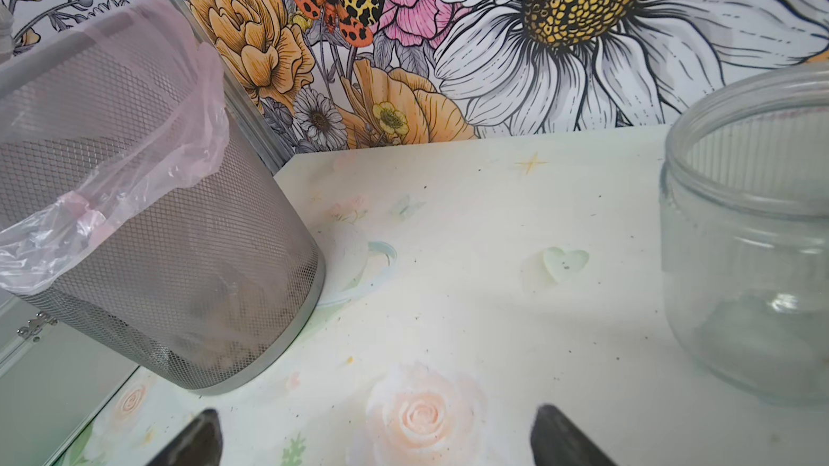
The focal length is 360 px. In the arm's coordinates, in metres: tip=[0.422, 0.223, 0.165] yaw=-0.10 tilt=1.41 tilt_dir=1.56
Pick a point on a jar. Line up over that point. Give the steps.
Jar: pixel (779, 155)
Spot straight below the gripper: below the image
Error right in the image ≈ 0.162 m
Error up in the image ≈ 0.090 m
Image right, in the arm's axes = (cos(yaw), sin(yaw)) = (cos(-0.10), sin(-0.10)) = (0.995, -0.100)
Image up, in the arm's axes = (-sin(yaw), cos(yaw)) = (0.100, 0.995)
Move = error right × image right + error up × image up = 0.162 × (0.995, -0.100) + 0.090 × (0.100, 0.995) = (0.170, 0.073) m
New position = tip + move = (0.422, 0.223) + (0.170, 0.073) = (0.592, 0.296) m
Length of the move = √(0.170² + 0.073²) = 0.185 m
Lined up already (within 0.02 m)? 0.185 ≥ 0.02, so no
